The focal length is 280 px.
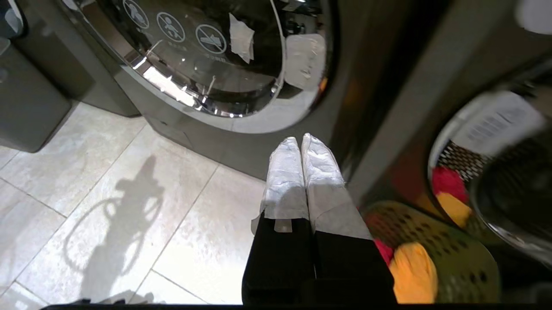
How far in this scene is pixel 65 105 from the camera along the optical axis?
1060mm

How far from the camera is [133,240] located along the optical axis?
2.827 ft

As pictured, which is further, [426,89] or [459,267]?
[459,267]

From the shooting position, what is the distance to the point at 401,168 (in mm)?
481

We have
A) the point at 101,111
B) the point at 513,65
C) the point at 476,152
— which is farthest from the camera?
the point at 101,111

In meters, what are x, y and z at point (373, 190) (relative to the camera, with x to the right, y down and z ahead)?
(0.200, 0.072, 0.590)

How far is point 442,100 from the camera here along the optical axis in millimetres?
331

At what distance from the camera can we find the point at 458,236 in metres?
0.546

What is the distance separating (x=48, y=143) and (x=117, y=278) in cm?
60.2

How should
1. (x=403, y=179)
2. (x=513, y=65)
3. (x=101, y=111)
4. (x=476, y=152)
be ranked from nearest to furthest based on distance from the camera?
(x=513, y=65)
(x=476, y=152)
(x=403, y=179)
(x=101, y=111)

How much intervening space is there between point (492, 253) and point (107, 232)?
3.314ft

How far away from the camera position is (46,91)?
964 mm

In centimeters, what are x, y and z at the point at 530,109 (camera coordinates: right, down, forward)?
(25.3, -4.8, 28.0)

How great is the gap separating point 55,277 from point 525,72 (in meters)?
1.145

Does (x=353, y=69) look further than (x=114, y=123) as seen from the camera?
No

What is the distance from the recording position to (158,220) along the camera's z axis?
884 millimetres

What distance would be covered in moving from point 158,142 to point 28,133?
0.430 meters

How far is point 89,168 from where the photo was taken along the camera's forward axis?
97.6cm

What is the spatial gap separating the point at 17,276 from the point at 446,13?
1.203 meters

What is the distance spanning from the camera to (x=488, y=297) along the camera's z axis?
518 millimetres

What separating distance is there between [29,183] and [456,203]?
127.1 cm

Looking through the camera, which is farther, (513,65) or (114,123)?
(114,123)

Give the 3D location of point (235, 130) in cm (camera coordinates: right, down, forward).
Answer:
(-10.0, -6.1, 64.5)
